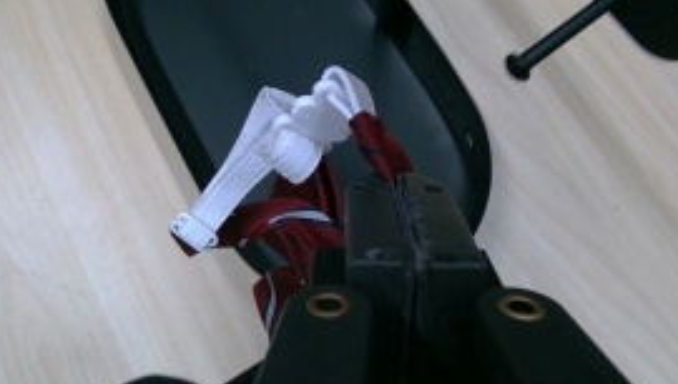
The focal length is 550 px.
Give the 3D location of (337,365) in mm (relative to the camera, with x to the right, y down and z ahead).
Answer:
(0, 19, 61)

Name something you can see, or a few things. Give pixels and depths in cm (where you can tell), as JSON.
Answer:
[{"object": "white strap", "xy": [264, 159]}, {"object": "red fabric", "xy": [292, 234]}, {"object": "tray", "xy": [222, 13], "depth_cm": 34.3}]

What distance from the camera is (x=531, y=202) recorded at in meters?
0.323

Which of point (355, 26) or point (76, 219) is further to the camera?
point (355, 26)

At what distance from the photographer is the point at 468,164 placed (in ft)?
1.064

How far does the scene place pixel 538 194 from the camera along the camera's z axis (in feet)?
1.063

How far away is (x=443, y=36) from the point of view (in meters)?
0.346

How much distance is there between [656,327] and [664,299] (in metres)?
0.017

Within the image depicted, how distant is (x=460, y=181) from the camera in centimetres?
32.3

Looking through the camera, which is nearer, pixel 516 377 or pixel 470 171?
pixel 516 377

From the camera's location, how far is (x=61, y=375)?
0.959 feet

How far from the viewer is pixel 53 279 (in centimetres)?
30.4

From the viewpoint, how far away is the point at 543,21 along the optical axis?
35.1cm

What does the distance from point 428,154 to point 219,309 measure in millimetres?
149

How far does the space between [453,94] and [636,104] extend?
119mm

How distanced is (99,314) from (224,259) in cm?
7.4

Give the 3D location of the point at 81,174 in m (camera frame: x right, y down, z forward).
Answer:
(-0.151, -0.010, 0.318)
